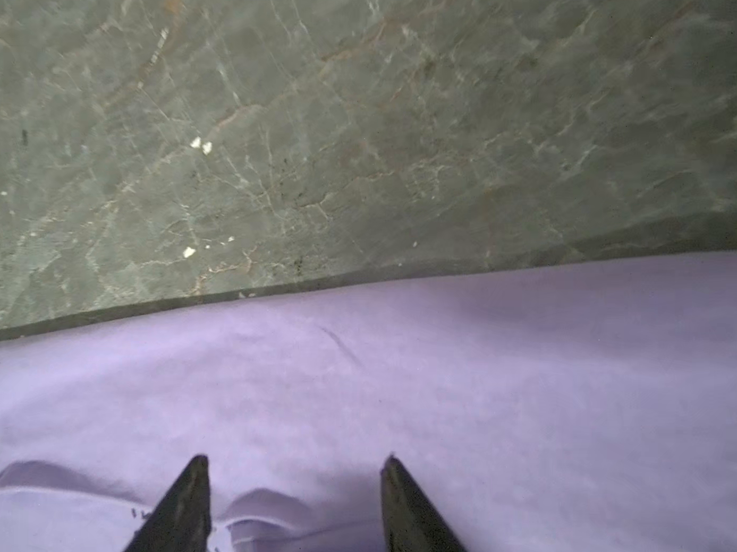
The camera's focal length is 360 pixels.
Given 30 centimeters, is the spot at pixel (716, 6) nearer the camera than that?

yep

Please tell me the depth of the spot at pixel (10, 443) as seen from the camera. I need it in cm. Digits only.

18.9

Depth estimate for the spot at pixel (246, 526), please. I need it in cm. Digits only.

17.1

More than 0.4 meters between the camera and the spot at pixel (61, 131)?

nope

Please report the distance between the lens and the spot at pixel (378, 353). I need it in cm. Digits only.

16.3

